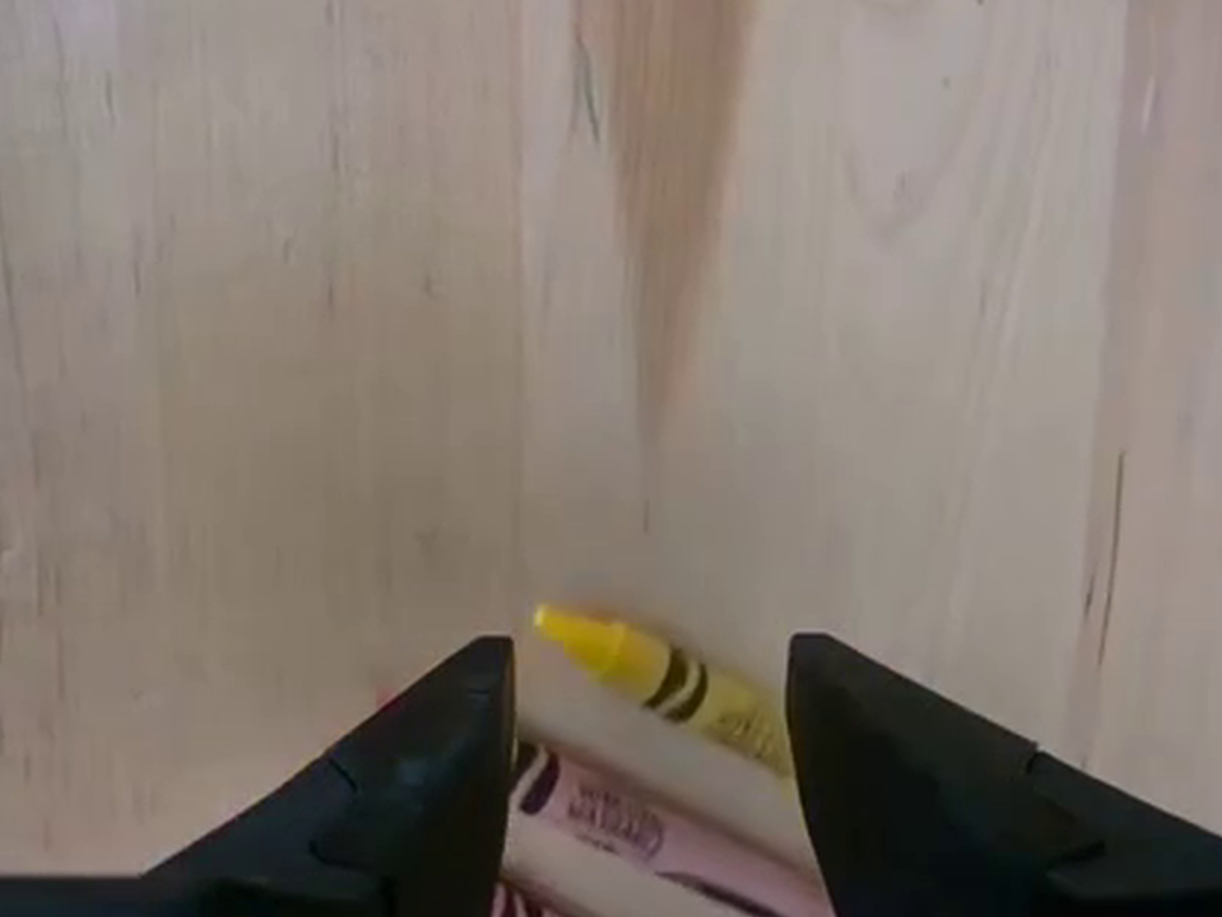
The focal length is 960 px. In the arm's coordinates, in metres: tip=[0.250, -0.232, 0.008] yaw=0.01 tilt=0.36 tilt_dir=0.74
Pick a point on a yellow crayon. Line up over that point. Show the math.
Yellow crayon: at (653, 671)
Spot straight below the gripper: (607, 645)
Gap right in the picture: about 0.007 m
Gap up in the picture: about -0.004 m
Picture right, in the arm's axes = (cos(yaw), sin(yaw)) = (cos(0.01), sin(0.01)) = (1.000, 0.010)
Picture up, in the arm's axes = (-sin(yaw), cos(yaw)) = (-0.010, 1.000)
Move = gap right * picture right + gap up * picture up = 0.007 * (1.000, 0.010) + (-0.004) * (-0.010, 1.000) = (0.007, -0.004) m
Goal = tip + move = (0.250, -0.232) + (0.007, -0.004) = (0.257, -0.236) m
Distance to move = sqrt(0.007^2 + (-0.004)^2) = 0.008 m
Lined up before the move (within 0.02 m)? 0.008 < 0.02, so yes
